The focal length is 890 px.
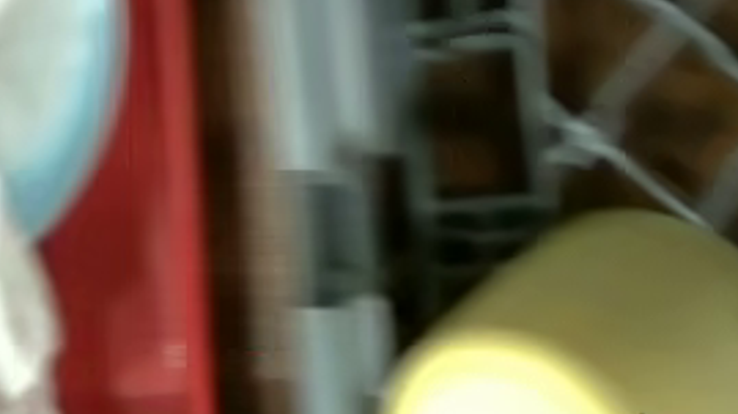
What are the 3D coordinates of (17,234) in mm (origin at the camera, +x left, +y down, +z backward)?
(110, 9, -270)

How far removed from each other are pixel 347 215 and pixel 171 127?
0.352 feet

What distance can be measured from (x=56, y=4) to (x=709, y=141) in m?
0.199

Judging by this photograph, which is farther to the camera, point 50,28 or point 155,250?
point 155,250

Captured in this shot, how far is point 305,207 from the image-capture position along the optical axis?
189mm

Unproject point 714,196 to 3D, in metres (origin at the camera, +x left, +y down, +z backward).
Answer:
(-0.095, -0.004, -0.260)

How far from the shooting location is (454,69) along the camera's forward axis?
0.273 m

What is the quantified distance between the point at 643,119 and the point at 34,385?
20.6 centimetres

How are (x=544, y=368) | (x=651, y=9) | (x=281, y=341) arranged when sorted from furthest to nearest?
(x=281, y=341), (x=651, y=9), (x=544, y=368)

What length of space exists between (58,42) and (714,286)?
199 mm

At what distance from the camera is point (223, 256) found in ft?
0.990

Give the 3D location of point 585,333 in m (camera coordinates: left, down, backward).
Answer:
(-0.041, 0.024, -0.181)

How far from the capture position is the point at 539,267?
0.218 m

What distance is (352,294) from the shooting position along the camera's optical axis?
0.195 meters

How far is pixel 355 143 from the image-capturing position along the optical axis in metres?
0.204

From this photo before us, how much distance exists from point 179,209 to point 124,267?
3.9 centimetres

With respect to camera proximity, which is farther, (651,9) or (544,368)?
(651,9)

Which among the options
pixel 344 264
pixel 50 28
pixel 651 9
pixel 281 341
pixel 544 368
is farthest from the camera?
pixel 281 341

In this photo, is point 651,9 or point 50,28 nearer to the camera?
point 651,9

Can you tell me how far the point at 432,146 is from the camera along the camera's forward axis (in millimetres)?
276

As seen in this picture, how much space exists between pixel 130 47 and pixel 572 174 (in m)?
0.149

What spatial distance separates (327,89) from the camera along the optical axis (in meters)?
0.189

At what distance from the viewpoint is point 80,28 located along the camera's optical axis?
0.276m
